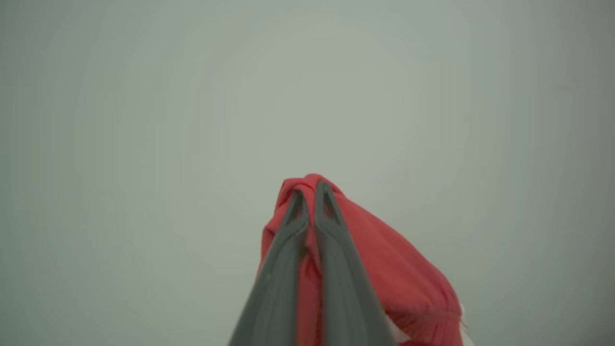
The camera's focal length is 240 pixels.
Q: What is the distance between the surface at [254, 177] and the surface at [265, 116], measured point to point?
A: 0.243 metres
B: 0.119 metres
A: B: 0.119 metres
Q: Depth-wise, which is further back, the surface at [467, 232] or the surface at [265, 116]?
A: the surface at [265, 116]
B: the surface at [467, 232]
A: B: the surface at [467, 232]
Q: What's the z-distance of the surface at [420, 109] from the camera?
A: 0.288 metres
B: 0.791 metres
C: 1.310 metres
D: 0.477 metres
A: D: 0.477 metres
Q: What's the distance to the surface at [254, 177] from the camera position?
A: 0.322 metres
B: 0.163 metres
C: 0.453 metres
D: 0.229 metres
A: C: 0.453 metres
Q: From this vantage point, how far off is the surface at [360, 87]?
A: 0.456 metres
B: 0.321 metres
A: A: 0.456 metres
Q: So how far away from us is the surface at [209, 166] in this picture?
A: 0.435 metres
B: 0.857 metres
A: A: 0.435 metres
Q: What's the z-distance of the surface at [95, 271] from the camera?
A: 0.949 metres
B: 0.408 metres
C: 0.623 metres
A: B: 0.408 metres
